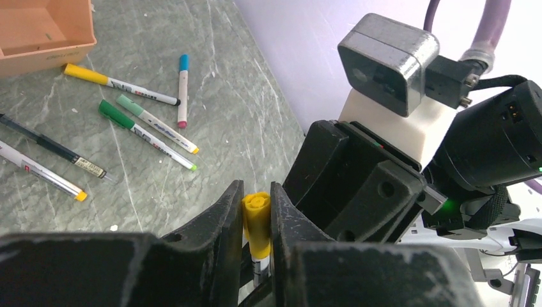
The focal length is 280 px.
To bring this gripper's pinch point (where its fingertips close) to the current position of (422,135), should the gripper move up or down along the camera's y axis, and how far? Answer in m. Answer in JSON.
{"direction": "up", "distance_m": 0.027}

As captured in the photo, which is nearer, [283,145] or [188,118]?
[188,118]

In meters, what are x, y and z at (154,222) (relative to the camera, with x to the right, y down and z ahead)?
(-0.138, 0.080, 0.327)

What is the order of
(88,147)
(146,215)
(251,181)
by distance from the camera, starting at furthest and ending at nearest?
1. (251,181)
2. (146,215)
3. (88,147)

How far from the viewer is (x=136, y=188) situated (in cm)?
32.0

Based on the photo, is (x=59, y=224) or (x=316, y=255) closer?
(x=316, y=255)

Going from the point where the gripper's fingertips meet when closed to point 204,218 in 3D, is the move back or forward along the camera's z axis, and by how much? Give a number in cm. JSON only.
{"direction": "back", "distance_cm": 5.6}

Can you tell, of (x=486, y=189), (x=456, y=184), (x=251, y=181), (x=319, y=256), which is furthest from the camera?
(x=251, y=181)

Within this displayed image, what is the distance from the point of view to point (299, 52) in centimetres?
66.4

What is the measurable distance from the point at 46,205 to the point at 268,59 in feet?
1.88

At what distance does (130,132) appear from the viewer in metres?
0.33

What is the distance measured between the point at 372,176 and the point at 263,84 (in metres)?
0.50

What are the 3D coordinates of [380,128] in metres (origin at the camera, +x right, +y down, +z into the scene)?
(0.063, -0.015, 0.157)

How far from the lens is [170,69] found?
1.336 feet

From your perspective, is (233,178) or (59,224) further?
(233,178)

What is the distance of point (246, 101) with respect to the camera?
53.9cm

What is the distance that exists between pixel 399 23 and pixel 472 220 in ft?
0.63

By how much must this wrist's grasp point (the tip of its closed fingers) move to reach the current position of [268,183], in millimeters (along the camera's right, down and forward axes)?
(2, 36, 377)

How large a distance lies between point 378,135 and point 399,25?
5.9 centimetres

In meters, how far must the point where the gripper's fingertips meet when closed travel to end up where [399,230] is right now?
0.09

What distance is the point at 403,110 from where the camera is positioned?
0.457 feet

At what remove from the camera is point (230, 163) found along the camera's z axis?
1.503ft

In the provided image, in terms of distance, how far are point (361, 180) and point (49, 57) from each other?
299mm

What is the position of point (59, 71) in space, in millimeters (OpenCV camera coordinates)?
(-221, -88, 287)

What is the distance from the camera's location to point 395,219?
13.8 centimetres

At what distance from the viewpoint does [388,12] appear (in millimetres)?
553

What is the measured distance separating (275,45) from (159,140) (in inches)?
17.33
